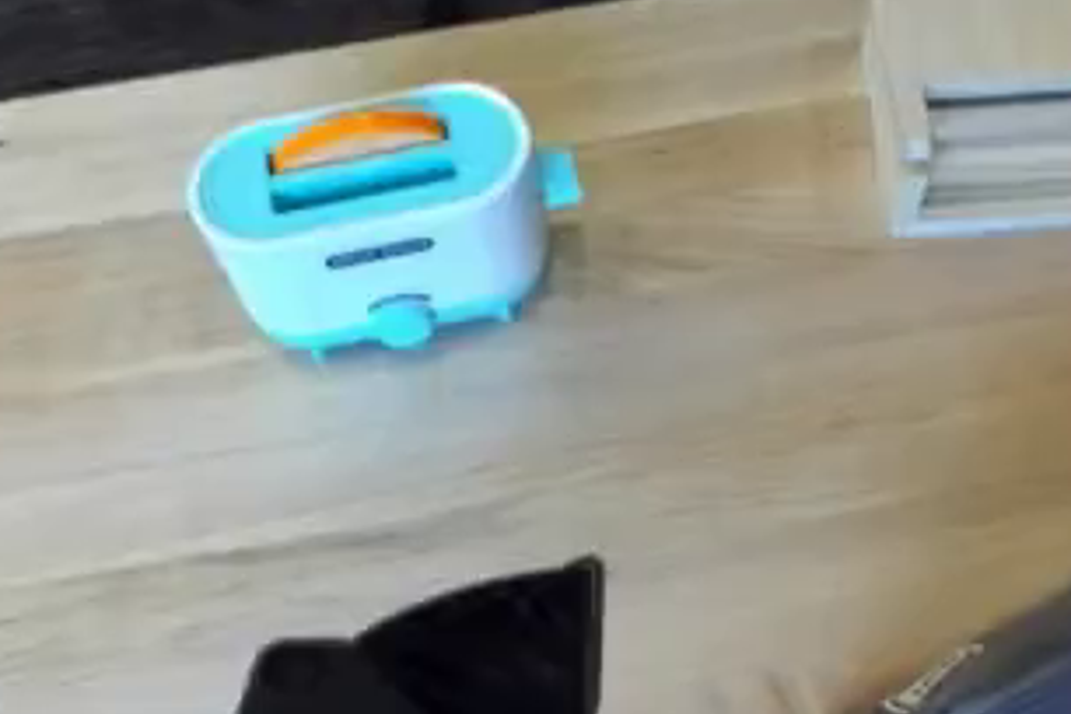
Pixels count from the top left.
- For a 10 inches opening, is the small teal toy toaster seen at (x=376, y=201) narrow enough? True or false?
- true
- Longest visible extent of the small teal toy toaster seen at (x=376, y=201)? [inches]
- 5.7 inches
